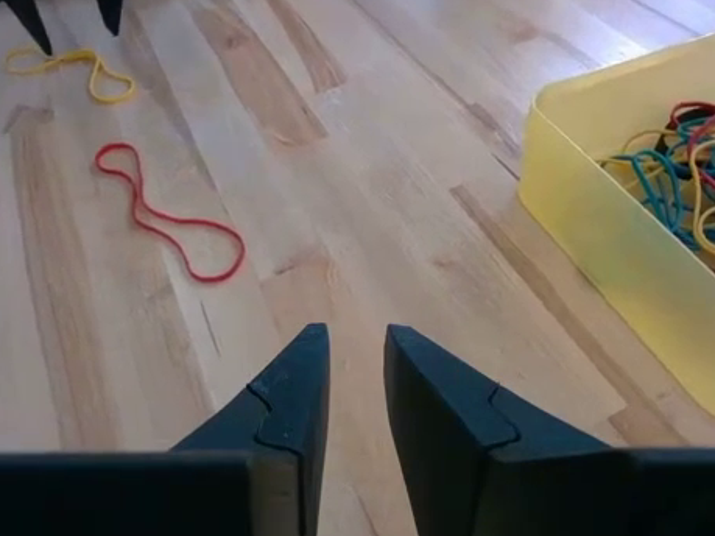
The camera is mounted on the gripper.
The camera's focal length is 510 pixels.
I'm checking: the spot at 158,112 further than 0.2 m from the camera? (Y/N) Y
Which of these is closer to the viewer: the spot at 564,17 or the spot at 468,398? the spot at 468,398
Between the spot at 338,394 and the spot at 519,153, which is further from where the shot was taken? the spot at 519,153
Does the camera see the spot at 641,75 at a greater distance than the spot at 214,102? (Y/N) N
